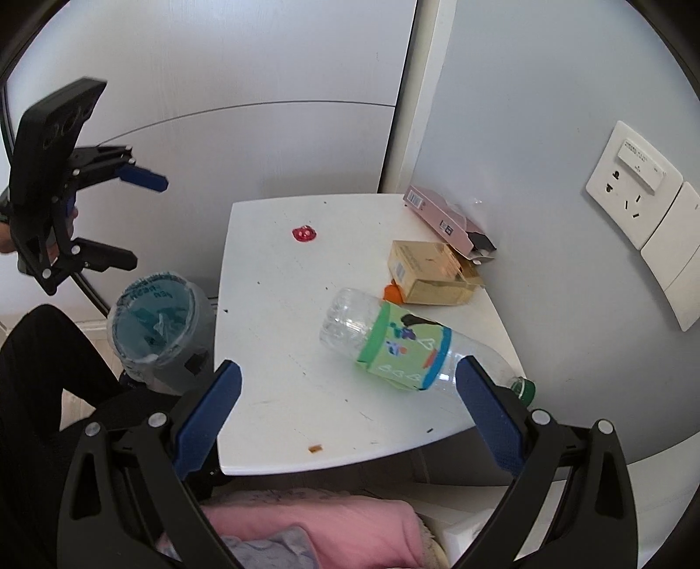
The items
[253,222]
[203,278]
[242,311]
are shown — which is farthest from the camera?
[203,278]

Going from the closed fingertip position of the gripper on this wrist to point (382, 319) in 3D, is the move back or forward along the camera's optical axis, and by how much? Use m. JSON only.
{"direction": "forward", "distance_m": 0.084}

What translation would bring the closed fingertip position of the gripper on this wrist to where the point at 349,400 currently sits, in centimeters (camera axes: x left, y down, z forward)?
(-0.3, 5.2, 9.2)

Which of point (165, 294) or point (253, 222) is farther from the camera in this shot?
point (165, 294)

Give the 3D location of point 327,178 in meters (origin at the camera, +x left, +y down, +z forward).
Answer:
(0.035, -0.255, 0.530)

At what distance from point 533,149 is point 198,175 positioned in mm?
582

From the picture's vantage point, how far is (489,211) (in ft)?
1.17

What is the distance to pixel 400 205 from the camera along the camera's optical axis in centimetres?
40.2

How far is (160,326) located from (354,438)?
0.61m

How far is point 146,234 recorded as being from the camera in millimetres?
494

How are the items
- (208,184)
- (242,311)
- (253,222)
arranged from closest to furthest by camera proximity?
(242,311) < (253,222) < (208,184)

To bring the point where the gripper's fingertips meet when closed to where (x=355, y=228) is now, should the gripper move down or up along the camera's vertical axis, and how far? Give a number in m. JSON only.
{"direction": "up", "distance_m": 0.131}

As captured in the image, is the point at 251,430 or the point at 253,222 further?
the point at 253,222

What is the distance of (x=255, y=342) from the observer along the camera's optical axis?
24.3 centimetres

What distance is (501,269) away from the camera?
34.0 centimetres

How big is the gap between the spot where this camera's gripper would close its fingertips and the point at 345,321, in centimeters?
9.6

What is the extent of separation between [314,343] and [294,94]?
16.64 inches

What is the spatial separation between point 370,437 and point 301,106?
508mm

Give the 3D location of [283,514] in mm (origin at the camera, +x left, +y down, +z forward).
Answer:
(60, 212, 196)

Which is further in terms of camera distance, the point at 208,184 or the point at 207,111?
the point at 208,184

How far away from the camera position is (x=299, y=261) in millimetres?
307

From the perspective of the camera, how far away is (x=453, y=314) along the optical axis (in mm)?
289

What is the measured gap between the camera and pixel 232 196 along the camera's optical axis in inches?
19.90

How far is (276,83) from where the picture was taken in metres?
0.34

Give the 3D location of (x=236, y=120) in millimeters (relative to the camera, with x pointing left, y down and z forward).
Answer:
(195, -321, 376)

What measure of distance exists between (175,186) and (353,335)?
1.615 ft

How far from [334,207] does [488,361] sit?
290mm
